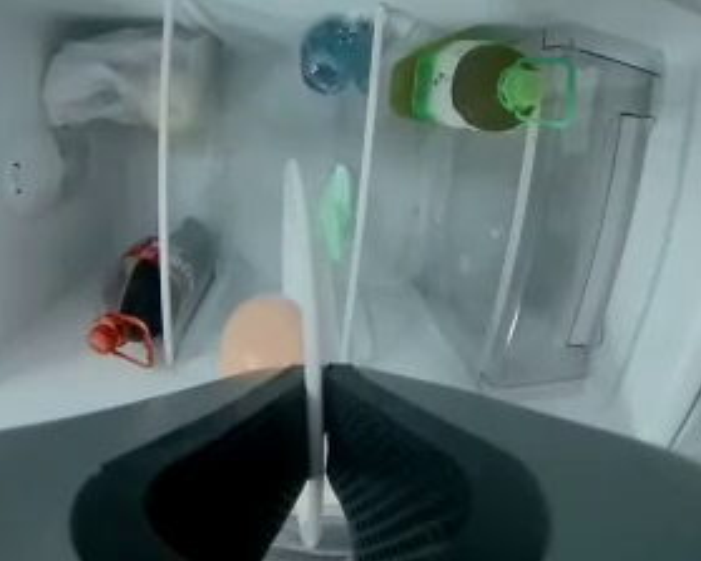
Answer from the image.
1. What distance is the spot at column 478, row 438 from the camera at? In cm, please. Digits only.
7.8
2. please estimate depth for the spot at column 59, row 361
In cm, please. Digits only.
38.2
3. camera to the spot at column 106, row 373 distance pls
In cm, please. Digits only.
38.9
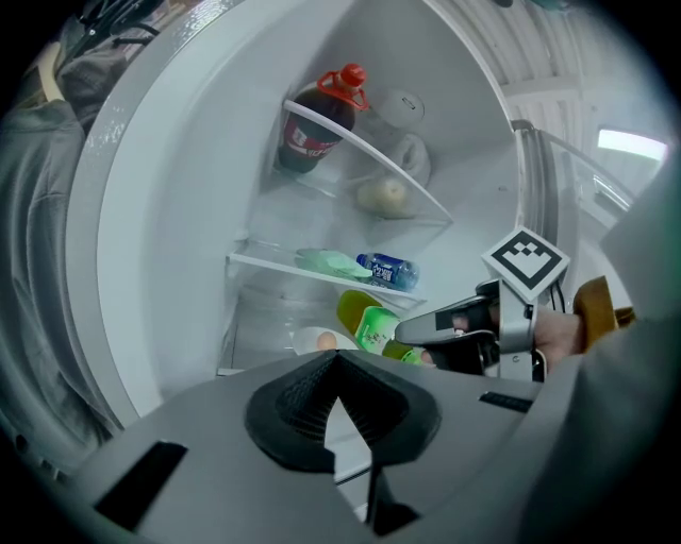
4. What distance is the spot at column 442, row 281 from the camera at? In cm, please. Digits only.
33.6
5. please estimate depth for the spot at column 403, row 228
In cm, please. Digits only.
45.2
6. camera to the spot at column 332, row 316 distance pls
In cm, please. Digits only.
51.3
